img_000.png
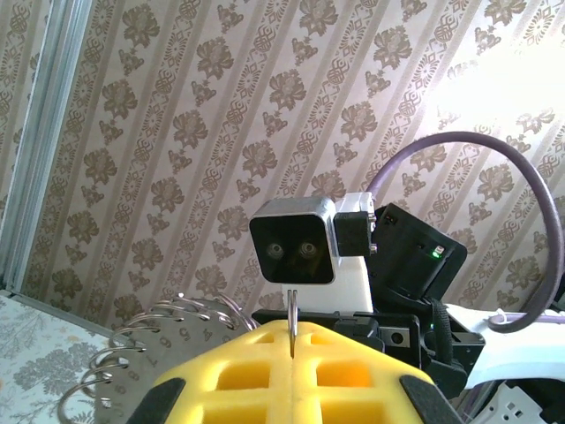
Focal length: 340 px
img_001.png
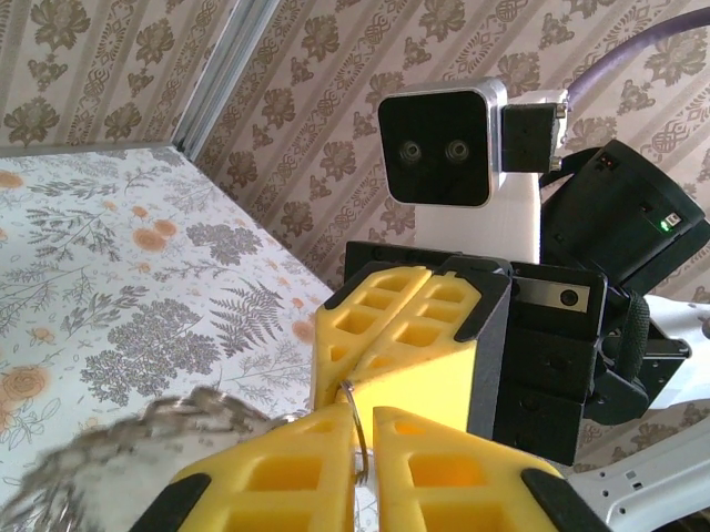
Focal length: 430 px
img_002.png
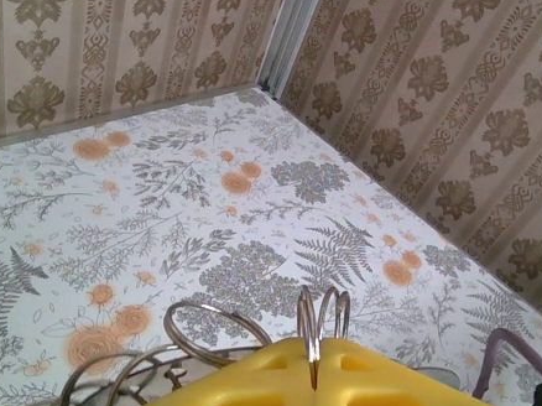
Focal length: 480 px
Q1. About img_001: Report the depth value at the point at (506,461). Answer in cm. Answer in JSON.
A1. {"estimate_cm": 6.6}

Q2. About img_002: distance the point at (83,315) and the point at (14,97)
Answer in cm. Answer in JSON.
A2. {"estimate_cm": 28.8}

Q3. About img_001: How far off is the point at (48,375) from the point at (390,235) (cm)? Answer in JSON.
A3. {"estimate_cm": 52.3}

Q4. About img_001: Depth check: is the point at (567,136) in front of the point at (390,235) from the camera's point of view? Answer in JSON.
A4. {"estimate": true}

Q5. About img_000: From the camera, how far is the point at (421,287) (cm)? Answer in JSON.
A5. {"estimate_cm": 23.9}

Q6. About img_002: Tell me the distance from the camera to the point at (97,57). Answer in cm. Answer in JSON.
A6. {"estimate_cm": 61.8}

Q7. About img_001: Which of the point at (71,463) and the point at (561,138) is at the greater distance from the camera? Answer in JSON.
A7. {"estimate": "point at (71,463)"}

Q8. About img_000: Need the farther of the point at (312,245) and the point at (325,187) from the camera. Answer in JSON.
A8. {"estimate": "point at (325,187)"}

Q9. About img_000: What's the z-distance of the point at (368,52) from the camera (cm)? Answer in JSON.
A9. {"estimate_cm": 59.7}

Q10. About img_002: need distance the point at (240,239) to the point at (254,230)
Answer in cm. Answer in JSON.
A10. {"estimate_cm": 2.5}

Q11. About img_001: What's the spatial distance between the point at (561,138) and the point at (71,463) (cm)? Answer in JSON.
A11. {"estimate_cm": 39.5}

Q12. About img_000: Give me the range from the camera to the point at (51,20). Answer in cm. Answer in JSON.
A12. {"estimate_cm": 57.8}

